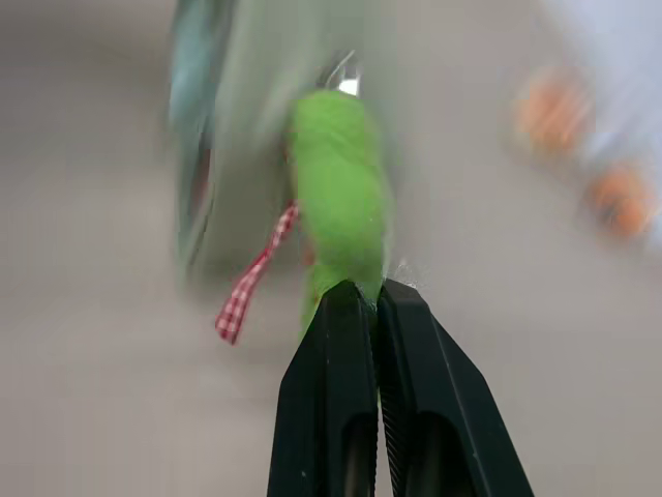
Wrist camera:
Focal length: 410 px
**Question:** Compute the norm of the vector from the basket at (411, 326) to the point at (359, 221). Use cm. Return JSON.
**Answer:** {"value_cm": null}

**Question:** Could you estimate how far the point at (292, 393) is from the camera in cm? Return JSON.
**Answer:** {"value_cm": 7}

